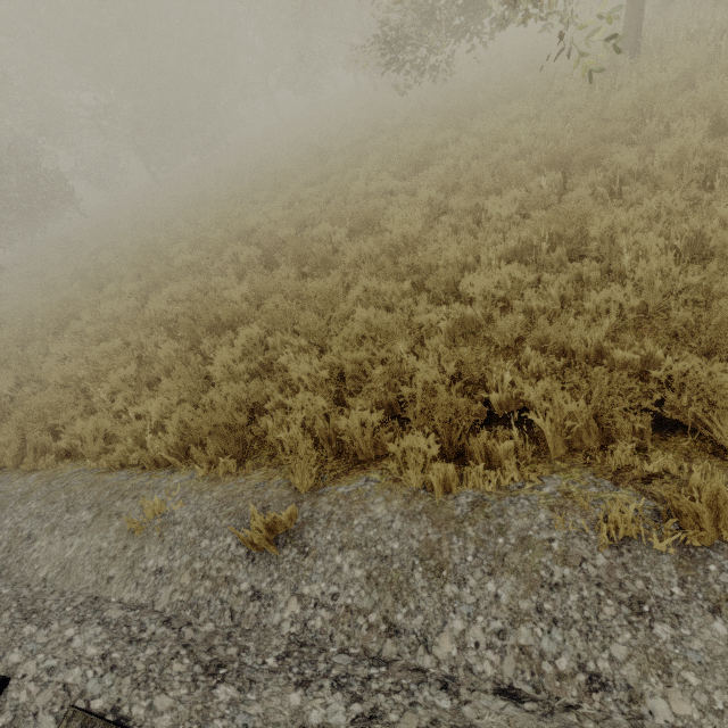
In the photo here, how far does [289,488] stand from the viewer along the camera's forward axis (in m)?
3.22

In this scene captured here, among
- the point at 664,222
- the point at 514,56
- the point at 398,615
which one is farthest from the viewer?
the point at 514,56

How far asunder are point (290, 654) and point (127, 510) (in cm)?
239

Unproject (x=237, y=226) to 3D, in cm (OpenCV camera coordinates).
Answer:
(-345, -373, 991)

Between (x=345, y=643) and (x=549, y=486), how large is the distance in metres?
1.68

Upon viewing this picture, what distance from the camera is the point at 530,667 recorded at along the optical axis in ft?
5.88

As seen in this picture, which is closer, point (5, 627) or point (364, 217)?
point (5, 627)

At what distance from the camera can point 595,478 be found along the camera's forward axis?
2.59 meters

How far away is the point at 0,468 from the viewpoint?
5.52m

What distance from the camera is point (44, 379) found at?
23.6 feet

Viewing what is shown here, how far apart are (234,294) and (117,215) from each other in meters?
23.7

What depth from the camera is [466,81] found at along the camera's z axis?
51.5 feet

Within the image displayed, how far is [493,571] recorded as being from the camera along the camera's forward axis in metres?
2.14

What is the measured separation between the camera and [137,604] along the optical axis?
9.11 feet

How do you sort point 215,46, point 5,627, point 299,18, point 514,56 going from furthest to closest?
point 215,46 > point 299,18 > point 514,56 > point 5,627

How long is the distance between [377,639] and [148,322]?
7.17 meters

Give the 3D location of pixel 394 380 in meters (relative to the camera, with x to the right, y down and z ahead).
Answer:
(0.32, 0.17, 3.84)

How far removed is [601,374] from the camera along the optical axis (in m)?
2.78

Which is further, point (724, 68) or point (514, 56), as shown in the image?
point (514, 56)

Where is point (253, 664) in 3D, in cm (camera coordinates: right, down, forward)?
(-65, 177, 214)

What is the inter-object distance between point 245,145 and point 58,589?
1370 inches

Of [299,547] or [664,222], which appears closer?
[299,547]

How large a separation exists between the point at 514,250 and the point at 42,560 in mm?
6508
